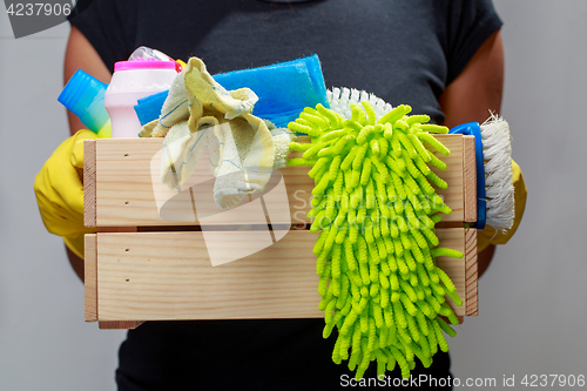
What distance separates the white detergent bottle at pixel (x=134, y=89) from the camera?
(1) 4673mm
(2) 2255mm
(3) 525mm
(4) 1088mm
3
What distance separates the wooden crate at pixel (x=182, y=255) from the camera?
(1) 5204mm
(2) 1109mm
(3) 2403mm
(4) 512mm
4
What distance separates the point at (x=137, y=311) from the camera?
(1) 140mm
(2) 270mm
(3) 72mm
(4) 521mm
4
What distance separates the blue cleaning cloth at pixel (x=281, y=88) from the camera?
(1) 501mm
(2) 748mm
1
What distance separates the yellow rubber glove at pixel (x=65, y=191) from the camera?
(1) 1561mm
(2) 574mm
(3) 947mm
2
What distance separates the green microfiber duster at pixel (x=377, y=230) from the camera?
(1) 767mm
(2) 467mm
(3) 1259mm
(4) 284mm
2
